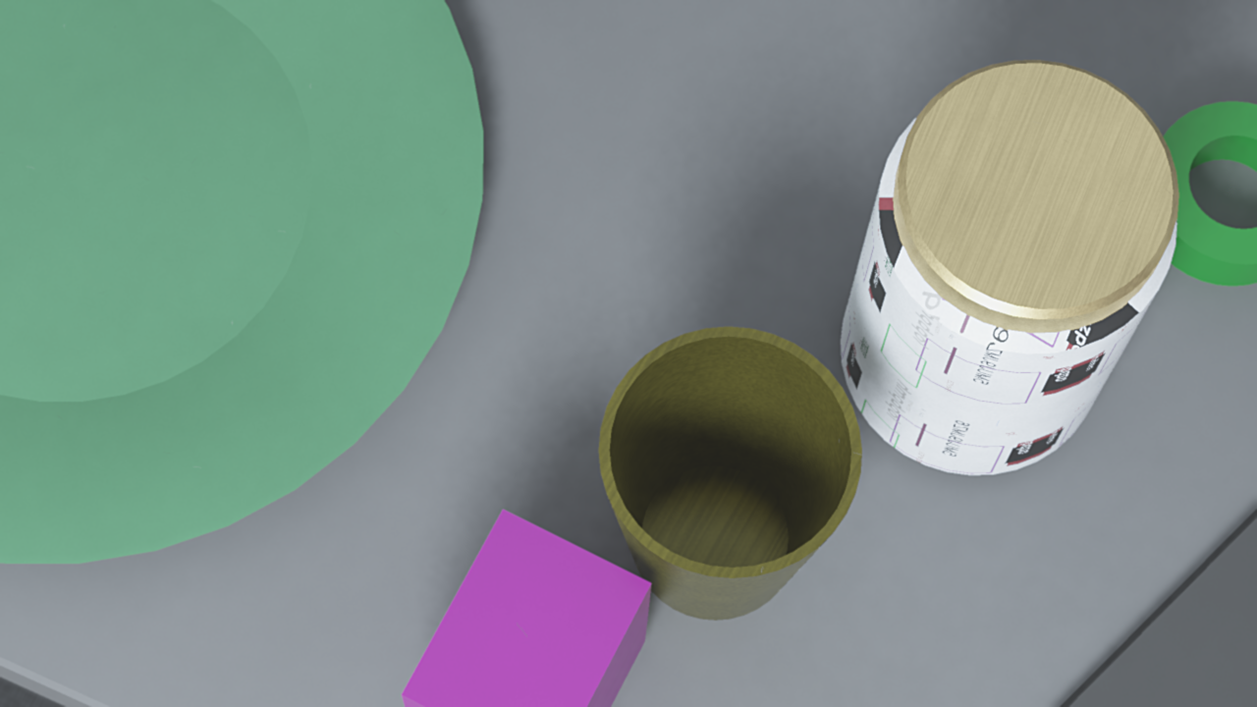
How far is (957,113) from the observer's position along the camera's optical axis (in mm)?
725

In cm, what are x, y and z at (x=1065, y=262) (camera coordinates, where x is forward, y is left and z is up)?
(71.1, -11.5, 2.4)

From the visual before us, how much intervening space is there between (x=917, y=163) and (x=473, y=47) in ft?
0.689

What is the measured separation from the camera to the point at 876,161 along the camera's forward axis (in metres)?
0.869

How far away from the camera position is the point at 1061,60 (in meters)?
0.883

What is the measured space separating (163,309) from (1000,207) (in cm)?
27.6

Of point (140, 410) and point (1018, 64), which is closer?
point (1018, 64)

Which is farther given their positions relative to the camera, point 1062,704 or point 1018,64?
point 1062,704

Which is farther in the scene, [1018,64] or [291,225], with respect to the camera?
[291,225]

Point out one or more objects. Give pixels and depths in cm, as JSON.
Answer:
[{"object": "jar", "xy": [1007, 264], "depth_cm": 71.1}]

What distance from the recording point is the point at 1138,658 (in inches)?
31.79

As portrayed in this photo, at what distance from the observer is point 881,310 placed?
0.761 metres

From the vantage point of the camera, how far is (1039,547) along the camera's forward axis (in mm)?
827

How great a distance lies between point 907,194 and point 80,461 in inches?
10.70

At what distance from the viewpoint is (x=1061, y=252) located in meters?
0.712

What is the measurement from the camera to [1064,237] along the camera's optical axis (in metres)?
0.714

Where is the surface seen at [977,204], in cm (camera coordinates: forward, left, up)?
(71.7, -9.3, 3.9)

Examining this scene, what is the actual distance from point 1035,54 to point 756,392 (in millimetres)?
178
